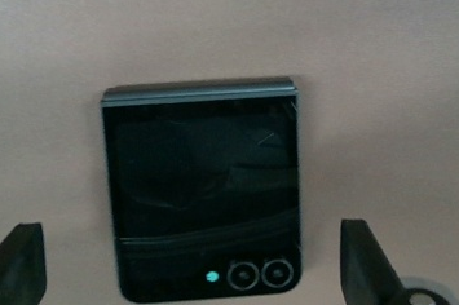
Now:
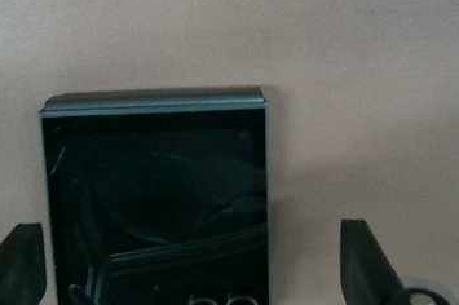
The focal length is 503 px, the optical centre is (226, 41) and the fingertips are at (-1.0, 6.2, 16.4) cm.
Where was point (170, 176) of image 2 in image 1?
[213, 156]
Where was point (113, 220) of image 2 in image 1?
[163, 196]
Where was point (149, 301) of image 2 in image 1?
[196, 266]
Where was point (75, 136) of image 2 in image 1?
[131, 122]
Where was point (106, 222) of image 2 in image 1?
[157, 198]
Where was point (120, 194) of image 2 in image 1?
[170, 173]
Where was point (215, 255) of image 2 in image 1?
[253, 224]
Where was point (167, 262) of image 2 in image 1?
[211, 232]
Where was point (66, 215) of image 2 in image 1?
[123, 191]
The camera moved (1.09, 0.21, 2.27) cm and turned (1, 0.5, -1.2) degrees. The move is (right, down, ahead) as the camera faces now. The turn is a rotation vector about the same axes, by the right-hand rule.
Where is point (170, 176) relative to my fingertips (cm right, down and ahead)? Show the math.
In image 1: (213, 156)
Lens distortion: small
Without the rotation = (213, 156) rotated by (-1, -0.5, 1.2) degrees = (206, 165)
Parallax in x = 206 - 170 = 36 px
Pixels from centre = 206 - 226 = -20 px
Depth = (focal length * move right - pixels from centre * move ahead) / parallax = (503 * 1.09 - (-20) * 2.27) / 36 = (548.27 - (-45.4)) / 36 = 593.67 / 36 = 16.5 cm
Right of the camera = (x - centre x) * depth / focal length = (170 - 226) * 16.5 / 503 = -1.8 cm
Down from the camera = (y - centre y) * depth / focal length = (176 - 41) * 16.5 / 503 = 4.4 cm
From the fingertips = (right, down, depth) - fingertips = (-1.8, 4.4, 16.5) - (-1.0, 6.2, 16.4) = (-0.8, -1.8, 0.1) cm
Between the fingers? maybe
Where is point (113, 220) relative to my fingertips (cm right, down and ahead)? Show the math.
In image 1: (163, 196)
Lens distortion: small
Without the rotation = (163, 196) rotated by (-1, -0.5, 1.2) degrees = (155, 204)
Parallax in x = 155 - 113 = 42 px
Pixels from centre = 155 - 226 = -71 px
Depth = (focal length * move right - pixels from centre * move ahead) / parallax = (503 * 1.09 - (-71) * 2.27) / 42 = (548.27 - (-161.17)) / 42 = 709.44 / 42 = 16.9 cm
Right of the camera = (x - centre x) * depth / focal length = (113 - 226) * 16.9 / 503 = -3.8 cm
Down from the camera = (y - centre y) * depth / focal length = (220 - 41) * 16.9 / 503 = 6.0 cm
From the fingertips = (right, down, depth) - fingertips = (-3.8, 6.0, 16.9) - (-1.0, 6.2, 16.4) = (-2.8, -0.2, 0.5) cm
Between the fingers? maybe
